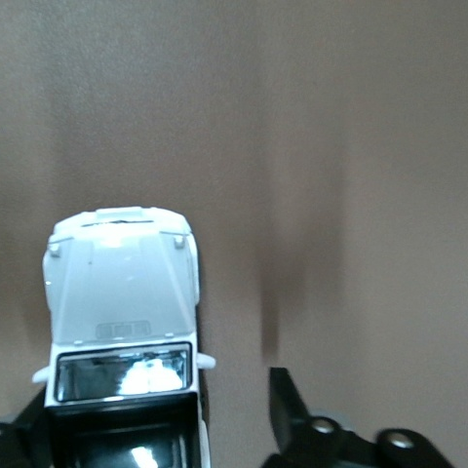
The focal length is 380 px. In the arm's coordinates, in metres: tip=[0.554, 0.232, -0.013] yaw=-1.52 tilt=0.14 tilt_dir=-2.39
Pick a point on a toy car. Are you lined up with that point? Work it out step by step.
Toy car: at (121, 265)
Where the gripper would land: (173, 381)
Offset right in the picture ~ -0.017 m
Offset up in the picture ~ 0.059 m
Picture right, in the arm's axes = (cos(yaw), sin(yaw)) = (cos(-1.52), sin(-1.52)) = (0.051, -0.999)
Picture up, in the arm's axes = (-sin(yaw), cos(yaw)) = (0.999, 0.051)
Move = offset right * picture right + offset up * picture up = -0.017 * (0.051, -0.999) + 0.059 * (0.999, 0.051) = (0.058, 0.020) m
Goal = tip + move = (0.554, 0.232) + (0.058, 0.020) = (0.612, 0.252) m
Distance to move = sqrt(0.058**2 + 0.020**2) = 0.061 m
Lined up (within 0.02 m)? 0.061 >= 0.02, so no
